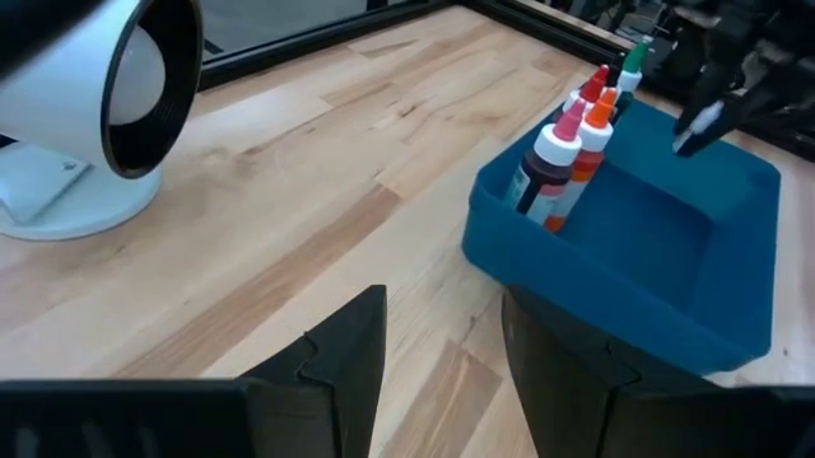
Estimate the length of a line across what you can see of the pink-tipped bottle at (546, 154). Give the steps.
Physical size ~ 2.8 cm
Edges: (533, 147), (571, 168)
Size in pixels = sqrt((571 - 533)**2 + (168 - 147)**2) = 43 px
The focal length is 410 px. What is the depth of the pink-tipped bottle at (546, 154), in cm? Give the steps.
Depth = focal length * physical size / size in pixels = 410 * 2.8 / 43 = 26.7 cm
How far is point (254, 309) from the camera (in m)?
0.247
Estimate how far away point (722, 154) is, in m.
0.379
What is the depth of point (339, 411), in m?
0.063
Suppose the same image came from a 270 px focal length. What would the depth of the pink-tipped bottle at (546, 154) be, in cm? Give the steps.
Depth = focal length * physical size / size in pixels = 270 * 2.8 / 43 = 17.6 cm
